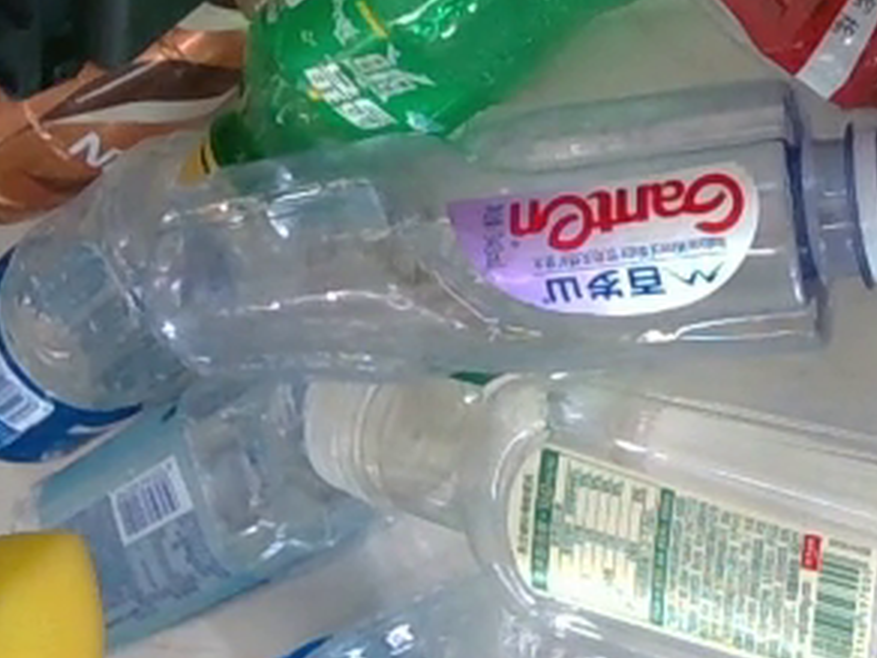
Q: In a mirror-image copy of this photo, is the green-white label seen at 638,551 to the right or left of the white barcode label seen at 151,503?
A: Left.
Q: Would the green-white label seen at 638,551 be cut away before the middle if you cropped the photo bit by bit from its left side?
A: No.
